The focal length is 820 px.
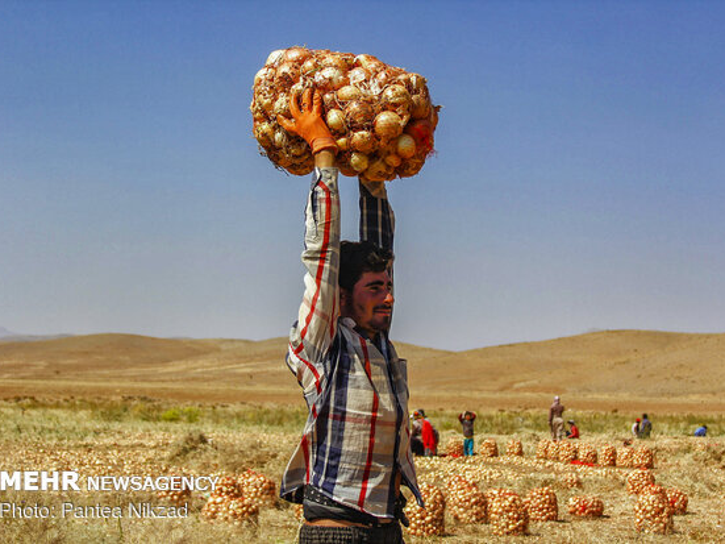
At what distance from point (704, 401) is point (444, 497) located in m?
45.0

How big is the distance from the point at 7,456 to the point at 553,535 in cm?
877

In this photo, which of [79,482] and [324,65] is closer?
[324,65]

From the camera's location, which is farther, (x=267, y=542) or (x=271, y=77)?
(x=267, y=542)

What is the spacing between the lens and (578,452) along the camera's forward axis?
53.2 ft

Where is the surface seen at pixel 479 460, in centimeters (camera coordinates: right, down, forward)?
(229, 367, 1602)

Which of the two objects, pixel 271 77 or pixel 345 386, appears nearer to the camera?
pixel 345 386

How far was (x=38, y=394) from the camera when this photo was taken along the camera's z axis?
4836cm

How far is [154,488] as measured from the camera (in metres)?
10.1

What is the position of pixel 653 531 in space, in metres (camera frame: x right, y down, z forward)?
(3.24, 2.89, 9.09)

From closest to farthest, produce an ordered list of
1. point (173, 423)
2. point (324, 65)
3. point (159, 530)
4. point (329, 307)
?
1. point (329, 307)
2. point (324, 65)
3. point (159, 530)
4. point (173, 423)

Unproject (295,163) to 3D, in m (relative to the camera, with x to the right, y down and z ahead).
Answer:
(-0.32, -0.52, 3.96)

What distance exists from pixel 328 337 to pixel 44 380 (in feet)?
260

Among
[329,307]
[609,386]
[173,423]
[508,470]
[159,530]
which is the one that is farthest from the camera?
[609,386]

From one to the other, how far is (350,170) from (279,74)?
549mm

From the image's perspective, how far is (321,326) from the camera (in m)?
3.12

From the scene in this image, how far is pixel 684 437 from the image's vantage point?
2142cm

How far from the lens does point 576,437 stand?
68.6ft

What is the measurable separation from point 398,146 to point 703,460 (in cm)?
1386

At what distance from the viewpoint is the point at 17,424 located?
19224mm

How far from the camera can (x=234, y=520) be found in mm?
8217

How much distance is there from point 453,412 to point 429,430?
20.2 metres

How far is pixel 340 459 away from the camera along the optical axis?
315cm
